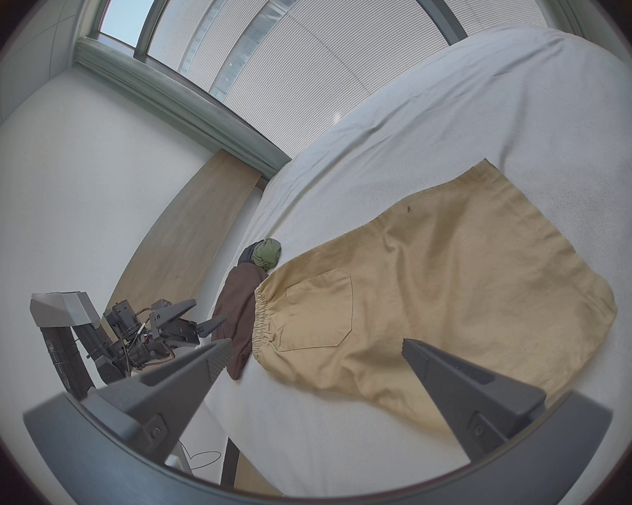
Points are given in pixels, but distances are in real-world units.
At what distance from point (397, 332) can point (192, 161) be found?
5.028 ft

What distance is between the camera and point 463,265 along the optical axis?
0.17m

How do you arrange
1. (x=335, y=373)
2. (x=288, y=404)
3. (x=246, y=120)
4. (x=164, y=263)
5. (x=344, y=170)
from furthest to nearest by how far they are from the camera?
(x=246, y=120), (x=164, y=263), (x=344, y=170), (x=288, y=404), (x=335, y=373)

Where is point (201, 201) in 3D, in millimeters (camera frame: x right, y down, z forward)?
(-716, -315, 1020)

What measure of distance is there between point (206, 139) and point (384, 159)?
1.39 m

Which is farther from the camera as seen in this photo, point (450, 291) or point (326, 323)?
point (326, 323)

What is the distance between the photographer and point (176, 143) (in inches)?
40.70

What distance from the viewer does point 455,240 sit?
18.9 centimetres

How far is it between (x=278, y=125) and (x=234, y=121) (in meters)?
0.31

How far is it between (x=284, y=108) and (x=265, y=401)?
1.46 m

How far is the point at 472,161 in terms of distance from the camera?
0.21m

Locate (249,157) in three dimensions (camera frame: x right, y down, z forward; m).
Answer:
(-0.503, -0.717, 1.246)

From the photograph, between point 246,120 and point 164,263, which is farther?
point 246,120

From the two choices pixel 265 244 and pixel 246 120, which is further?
pixel 246 120

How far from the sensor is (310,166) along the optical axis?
79.5 centimetres

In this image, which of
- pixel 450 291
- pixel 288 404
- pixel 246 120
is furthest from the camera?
pixel 246 120

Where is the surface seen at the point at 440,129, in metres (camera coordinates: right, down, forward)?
(0.257, -0.253, 0.287)

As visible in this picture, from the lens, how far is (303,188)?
2.106 feet

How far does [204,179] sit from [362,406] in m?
1.37

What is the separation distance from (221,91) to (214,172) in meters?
0.62

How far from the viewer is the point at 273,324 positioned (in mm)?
329

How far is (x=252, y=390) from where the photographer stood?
0.33 meters

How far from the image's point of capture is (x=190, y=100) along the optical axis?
0.85 metres
